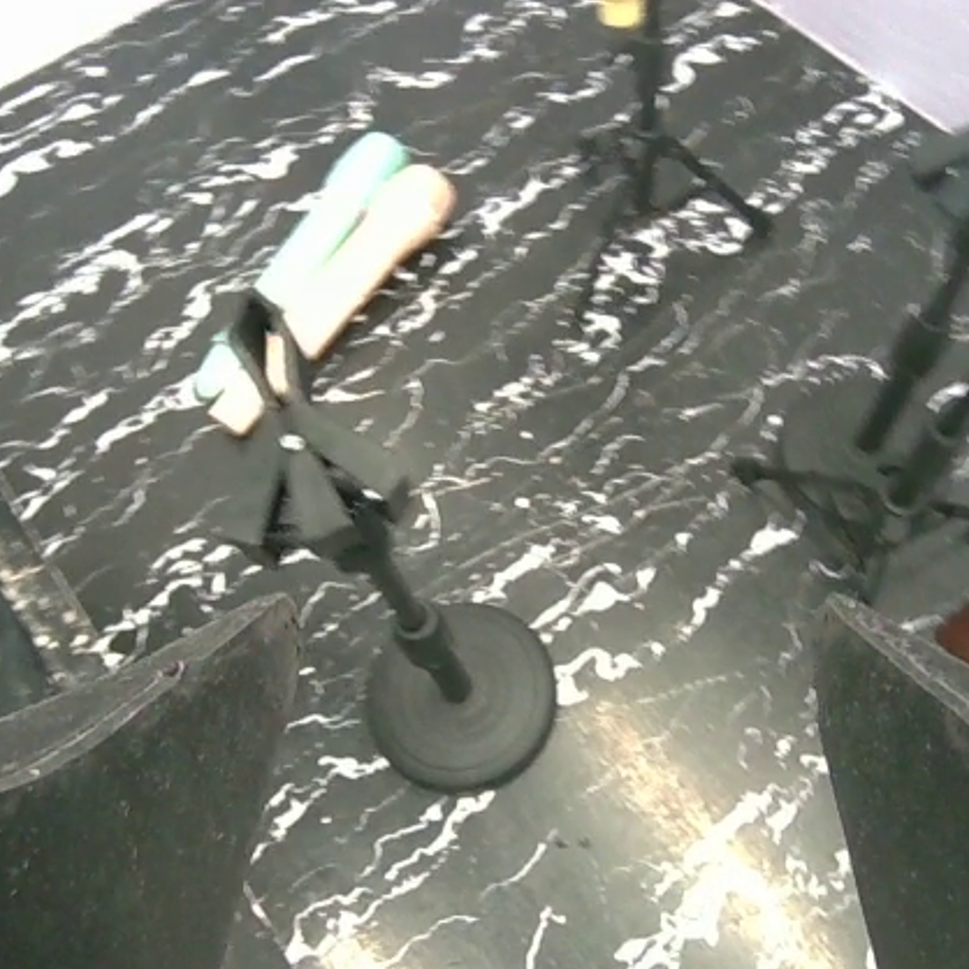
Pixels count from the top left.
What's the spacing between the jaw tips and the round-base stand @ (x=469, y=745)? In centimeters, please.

about 37.1 cm

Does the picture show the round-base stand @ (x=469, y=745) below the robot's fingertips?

yes

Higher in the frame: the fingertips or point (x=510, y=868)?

the fingertips

